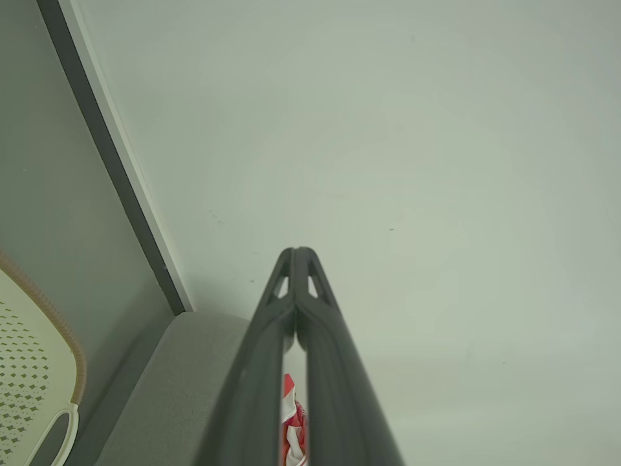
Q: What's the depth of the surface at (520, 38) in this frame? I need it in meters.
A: 0.499
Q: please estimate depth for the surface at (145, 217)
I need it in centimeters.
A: 66.5
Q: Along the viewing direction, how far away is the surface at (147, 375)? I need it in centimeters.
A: 60.4
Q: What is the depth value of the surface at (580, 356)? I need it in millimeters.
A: 774
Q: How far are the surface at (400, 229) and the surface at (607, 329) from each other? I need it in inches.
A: 22.0
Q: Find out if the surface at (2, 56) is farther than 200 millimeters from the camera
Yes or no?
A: yes
